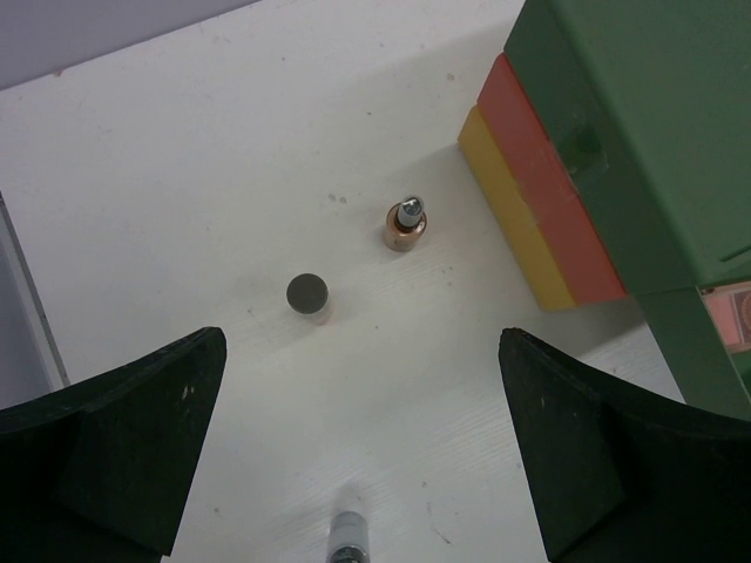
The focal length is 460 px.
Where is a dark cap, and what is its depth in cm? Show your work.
Location: (308, 293)
Endpoints: (308, 273), (308, 317)
Apparent span = 317 - 273 = 44 px
Real span: about 3.1 cm
Distance from the camera = focal length * real span / apparent span = 460 * 3.1 / 44 = 32.4 cm
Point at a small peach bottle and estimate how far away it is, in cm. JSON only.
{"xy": [405, 223], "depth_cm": 38.5}
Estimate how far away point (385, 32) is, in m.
0.492
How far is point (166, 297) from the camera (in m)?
0.441
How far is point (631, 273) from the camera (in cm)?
29.4
